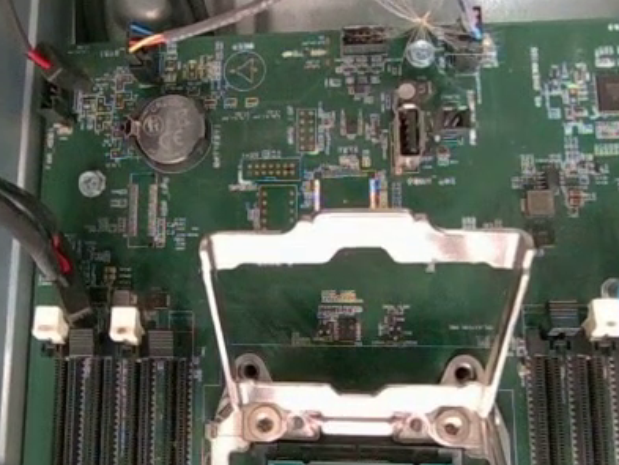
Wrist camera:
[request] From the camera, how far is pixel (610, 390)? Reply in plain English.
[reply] The camera is separated from pixel (610, 390) by 159 millimeters.
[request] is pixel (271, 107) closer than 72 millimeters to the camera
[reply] nope
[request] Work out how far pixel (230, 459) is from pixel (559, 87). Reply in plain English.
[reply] As the crow flies, pixel (230, 459) to pixel (559, 87) is 133 millimeters.
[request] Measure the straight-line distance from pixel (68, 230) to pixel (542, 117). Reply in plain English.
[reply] From pixel (68, 230) to pixel (542, 117) it is 136 millimeters.
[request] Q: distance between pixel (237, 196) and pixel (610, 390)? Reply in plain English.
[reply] The distance from pixel (237, 196) to pixel (610, 390) is 106 millimeters.
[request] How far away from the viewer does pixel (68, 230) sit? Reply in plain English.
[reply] In this image, the depth of pixel (68, 230) is roughly 174 millimeters.
